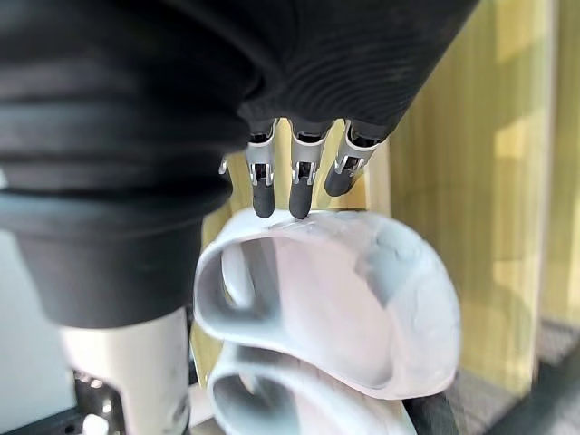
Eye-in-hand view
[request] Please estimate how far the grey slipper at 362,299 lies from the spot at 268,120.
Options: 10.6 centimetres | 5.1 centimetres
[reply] 10.6 centimetres
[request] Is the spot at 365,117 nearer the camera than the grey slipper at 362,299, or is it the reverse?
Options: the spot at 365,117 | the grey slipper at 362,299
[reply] the spot at 365,117
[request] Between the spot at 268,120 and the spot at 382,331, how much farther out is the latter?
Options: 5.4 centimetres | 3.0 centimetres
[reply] 5.4 centimetres
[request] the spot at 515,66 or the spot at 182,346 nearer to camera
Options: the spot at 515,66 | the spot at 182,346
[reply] the spot at 182,346
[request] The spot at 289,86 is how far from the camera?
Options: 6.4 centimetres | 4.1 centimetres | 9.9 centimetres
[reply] 6.4 centimetres
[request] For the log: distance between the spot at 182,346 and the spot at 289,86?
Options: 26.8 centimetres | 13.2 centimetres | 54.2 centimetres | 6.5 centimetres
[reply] 6.5 centimetres
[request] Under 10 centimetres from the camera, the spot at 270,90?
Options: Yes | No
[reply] Yes
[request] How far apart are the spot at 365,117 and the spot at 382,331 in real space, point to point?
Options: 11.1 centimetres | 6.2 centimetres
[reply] 11.1 centimetres
